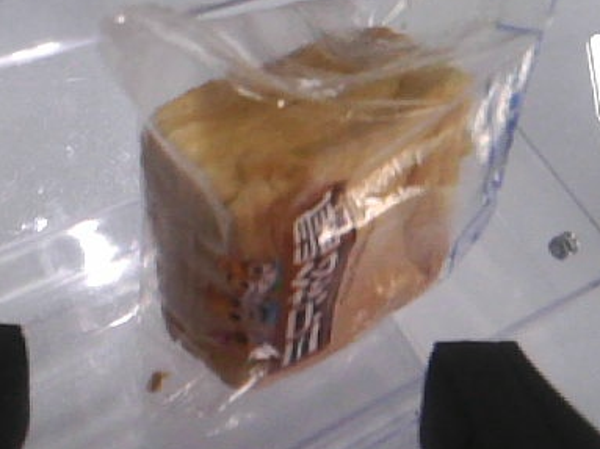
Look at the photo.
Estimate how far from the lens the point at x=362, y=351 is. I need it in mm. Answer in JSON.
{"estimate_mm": 345}
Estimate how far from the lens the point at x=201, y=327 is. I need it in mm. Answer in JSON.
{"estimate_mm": 181}
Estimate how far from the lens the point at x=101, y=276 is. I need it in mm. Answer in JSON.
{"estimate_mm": 327}
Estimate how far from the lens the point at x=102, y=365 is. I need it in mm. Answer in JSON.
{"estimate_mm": 308}
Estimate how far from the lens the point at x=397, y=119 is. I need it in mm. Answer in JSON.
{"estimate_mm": 169}
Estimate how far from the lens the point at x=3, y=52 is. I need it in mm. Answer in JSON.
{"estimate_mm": 373}
